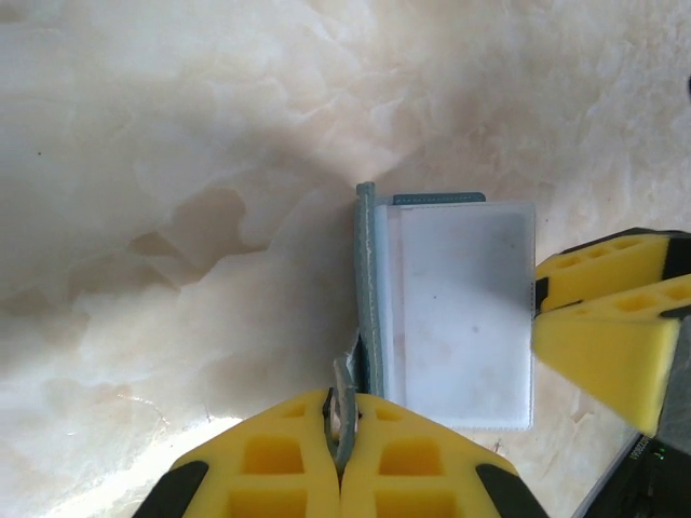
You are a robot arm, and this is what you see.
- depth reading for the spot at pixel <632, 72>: 13.1 in
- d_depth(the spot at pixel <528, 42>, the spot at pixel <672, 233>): 3.1 in
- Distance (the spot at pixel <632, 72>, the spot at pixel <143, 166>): 14.8 in
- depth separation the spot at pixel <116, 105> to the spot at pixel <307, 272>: 1.6 in
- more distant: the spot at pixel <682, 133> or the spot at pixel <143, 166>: the spot at pixel <682, 133>
